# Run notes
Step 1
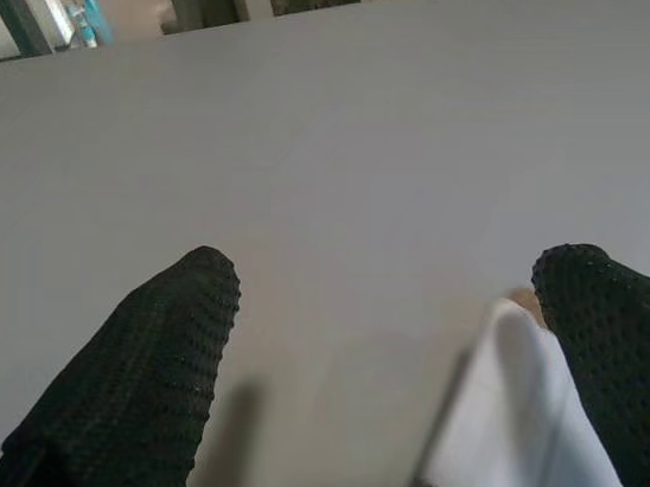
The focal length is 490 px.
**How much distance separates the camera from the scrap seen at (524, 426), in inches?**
5.0 in

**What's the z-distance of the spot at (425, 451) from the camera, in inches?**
5.2 in

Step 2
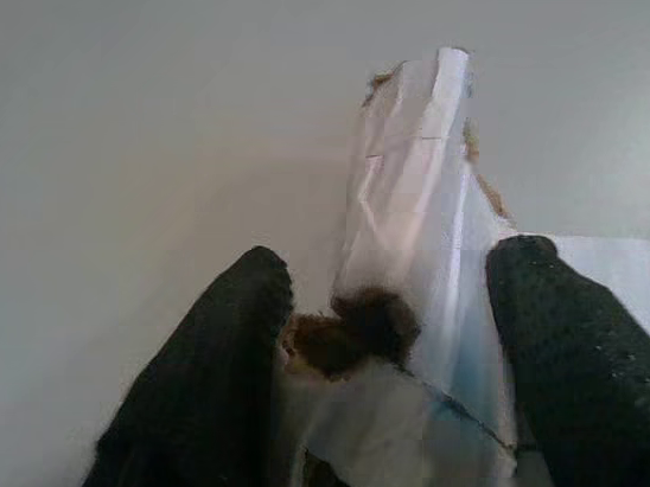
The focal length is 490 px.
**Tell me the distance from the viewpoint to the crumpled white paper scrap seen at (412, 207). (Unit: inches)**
3.2 in

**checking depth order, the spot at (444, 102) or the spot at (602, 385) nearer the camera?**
The spot at (602, 385)

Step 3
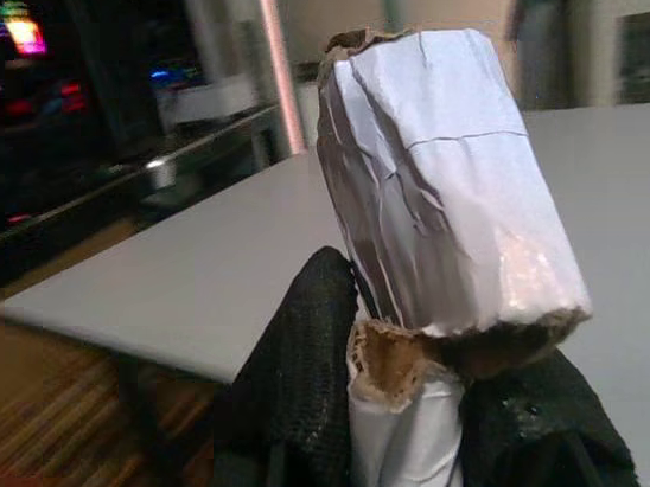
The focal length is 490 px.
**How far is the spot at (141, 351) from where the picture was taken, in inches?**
13.5 in

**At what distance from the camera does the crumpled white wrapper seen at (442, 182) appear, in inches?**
2.4 in

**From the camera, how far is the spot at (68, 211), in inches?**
34.6 in

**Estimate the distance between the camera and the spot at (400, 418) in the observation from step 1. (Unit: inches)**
5.6 in

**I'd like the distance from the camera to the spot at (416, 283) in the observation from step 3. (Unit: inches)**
2.5 in

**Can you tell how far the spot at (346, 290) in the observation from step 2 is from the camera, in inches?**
3.2 in

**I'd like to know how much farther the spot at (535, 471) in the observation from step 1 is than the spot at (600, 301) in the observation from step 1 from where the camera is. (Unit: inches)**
1.6 in

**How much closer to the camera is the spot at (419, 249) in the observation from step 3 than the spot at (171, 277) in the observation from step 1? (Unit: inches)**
0.8 in

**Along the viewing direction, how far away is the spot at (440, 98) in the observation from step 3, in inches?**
2.6 in

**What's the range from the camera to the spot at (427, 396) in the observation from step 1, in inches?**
5.7 in

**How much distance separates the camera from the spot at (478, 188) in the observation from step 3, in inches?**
2.4 in

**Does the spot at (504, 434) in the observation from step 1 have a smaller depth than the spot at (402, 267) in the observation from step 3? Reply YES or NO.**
NO

